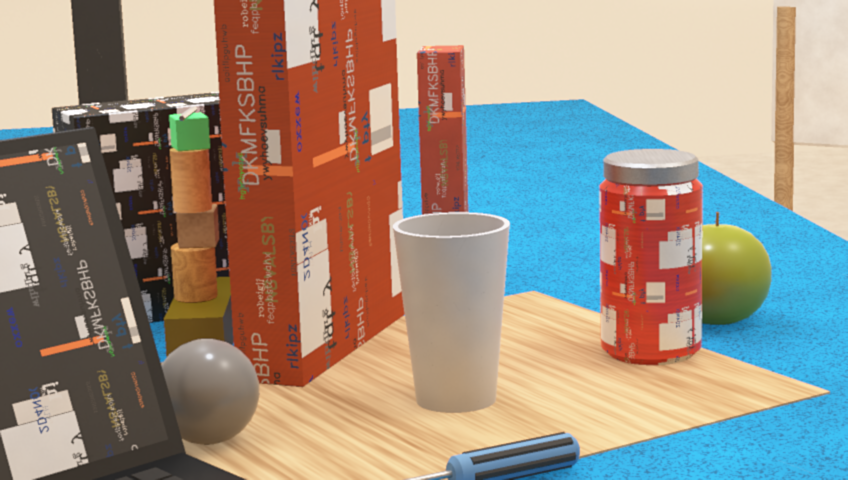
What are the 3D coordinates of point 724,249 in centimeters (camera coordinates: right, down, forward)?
(21.4, 0.7, 116.6)

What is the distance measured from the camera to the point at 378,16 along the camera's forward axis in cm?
116.9

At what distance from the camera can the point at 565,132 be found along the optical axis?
209.3 cm

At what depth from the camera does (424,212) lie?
4.415 feet

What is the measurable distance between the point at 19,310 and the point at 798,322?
1.919 feet

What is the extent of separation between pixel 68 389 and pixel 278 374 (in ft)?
0.697

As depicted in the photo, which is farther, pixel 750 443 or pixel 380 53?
pixel 380 53

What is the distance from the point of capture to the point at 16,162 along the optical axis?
90.9cm

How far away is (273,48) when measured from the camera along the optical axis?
3.391 ft

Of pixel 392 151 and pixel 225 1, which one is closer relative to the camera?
pixel 225 1

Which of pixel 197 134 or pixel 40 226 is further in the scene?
pixel 197 134

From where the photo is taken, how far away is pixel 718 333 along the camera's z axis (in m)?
1.179

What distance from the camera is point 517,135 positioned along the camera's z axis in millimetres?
2082

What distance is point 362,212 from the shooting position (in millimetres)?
1159

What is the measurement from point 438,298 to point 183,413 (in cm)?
16.9

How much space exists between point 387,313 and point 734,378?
274 mm

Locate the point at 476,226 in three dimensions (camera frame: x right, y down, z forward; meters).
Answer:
(0.034, -0.009, 1.048)
